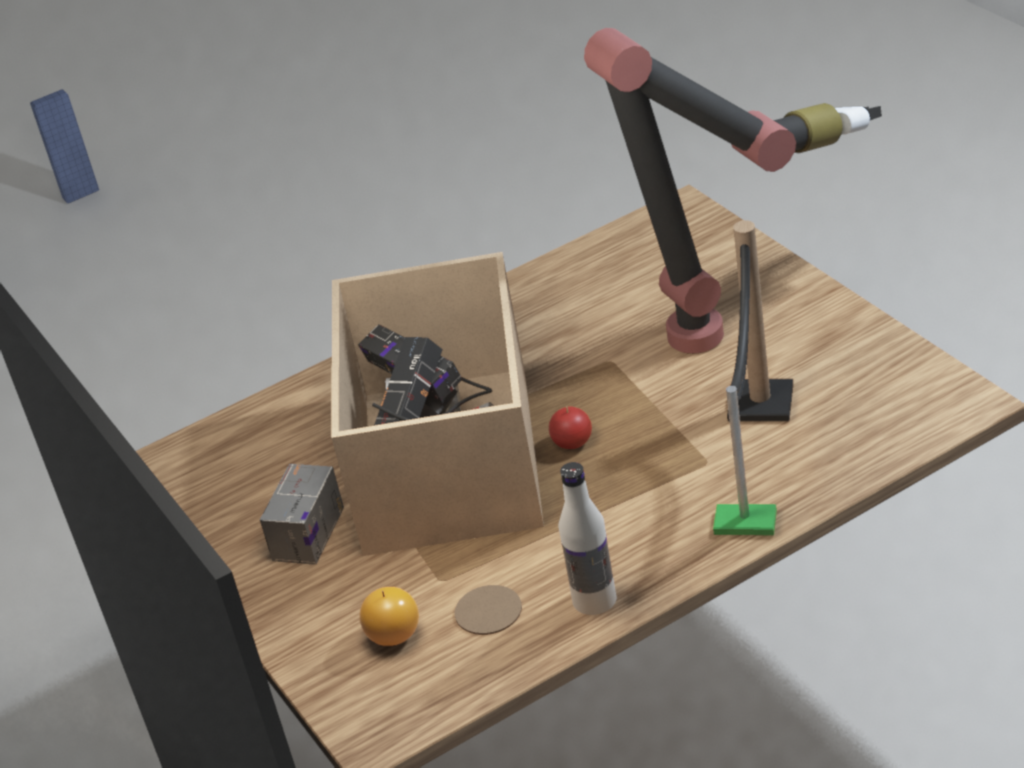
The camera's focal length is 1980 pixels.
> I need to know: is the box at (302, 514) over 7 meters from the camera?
no
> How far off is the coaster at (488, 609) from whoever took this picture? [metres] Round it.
Along the camera's viewing axis, the coaster at (488, 609) is 2.7 meters out.
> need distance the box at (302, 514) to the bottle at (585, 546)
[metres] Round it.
The segment joining the box at (302, 514) and the bottle at (585, 546) has a length of 0.4 meters.
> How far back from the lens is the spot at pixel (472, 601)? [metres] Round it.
The camera depth at the spot at pixel (472, 601) is 2.7 meters.
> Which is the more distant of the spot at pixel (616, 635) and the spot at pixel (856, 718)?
Of the spot at pixel (616, 635) and the spot at pixel (856, 718), the more remote from the camera is the spot at pixel (856, 718).
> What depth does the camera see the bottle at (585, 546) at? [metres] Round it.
The image puts the bottle at (585, 546) at a depth of 2.6 meters.
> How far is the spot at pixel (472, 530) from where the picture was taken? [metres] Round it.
Along the camera's viewing axis, the spot at pixel (472, 530) is 2.8 meters out.
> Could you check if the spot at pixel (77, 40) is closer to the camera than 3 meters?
no
